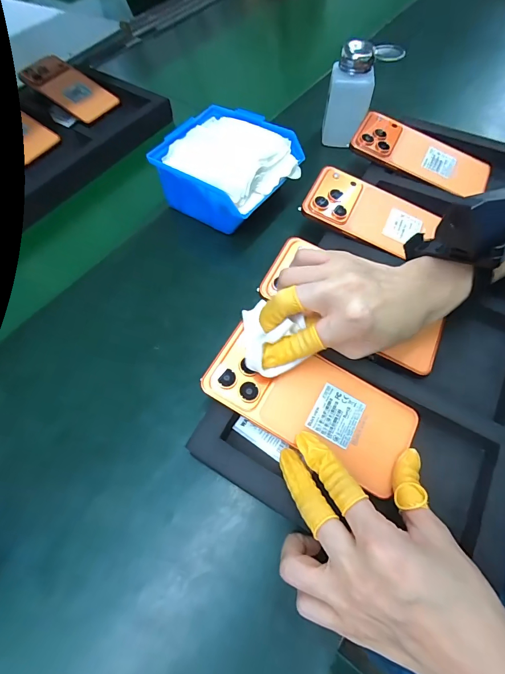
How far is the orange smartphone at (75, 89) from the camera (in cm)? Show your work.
Edge pixels: (32, 64), (106, 113)
Real span across the line of sight ≈ 14.1 cm
Apparent span = √((106 − 32)² + (113 − 64)²) = 89 px
Focal length ≈ 340 px
Depth = focal length × real span / apparent span = 340 × 14.1 / 89 = 53.9 cm
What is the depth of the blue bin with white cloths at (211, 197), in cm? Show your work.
Edge pixels: (171, 207), (263, 116)
Real span across the line of sight ≈ 15.2 cm
Apparent span = √((263 − 171)² + (207 − 116)²) = 129 px
Depth = focal length × real span / apparent span = 340 × 15.2 / 129 = 40.1 cm
